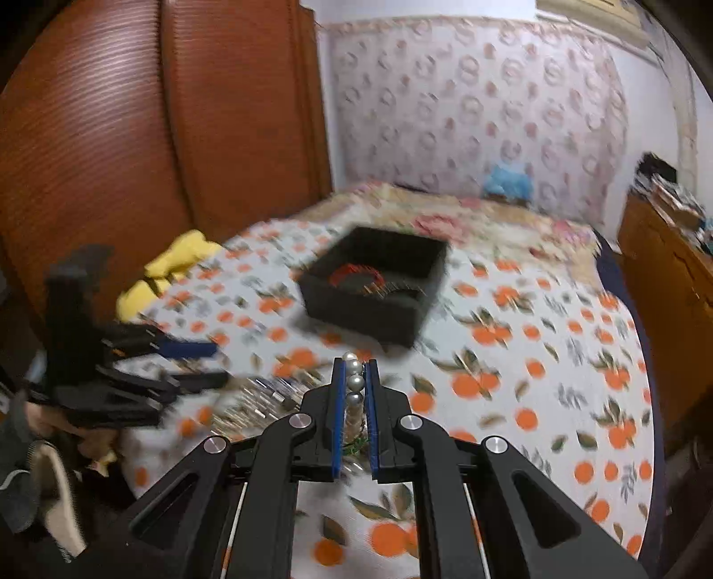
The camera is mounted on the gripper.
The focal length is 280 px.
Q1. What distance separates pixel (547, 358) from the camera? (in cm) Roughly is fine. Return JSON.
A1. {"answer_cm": 22}

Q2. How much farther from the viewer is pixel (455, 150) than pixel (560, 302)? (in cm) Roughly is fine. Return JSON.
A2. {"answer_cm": 146}

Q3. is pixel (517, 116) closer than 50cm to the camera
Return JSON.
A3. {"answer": false}

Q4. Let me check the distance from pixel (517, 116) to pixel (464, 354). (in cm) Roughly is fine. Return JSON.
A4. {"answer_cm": 201}

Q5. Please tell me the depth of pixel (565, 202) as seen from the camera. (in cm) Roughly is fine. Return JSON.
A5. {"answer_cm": 146}

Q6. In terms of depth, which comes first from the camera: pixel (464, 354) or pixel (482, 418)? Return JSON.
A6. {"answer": "pixel (482, 418)"}

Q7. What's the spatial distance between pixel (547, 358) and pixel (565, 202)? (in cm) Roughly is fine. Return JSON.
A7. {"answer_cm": 197}

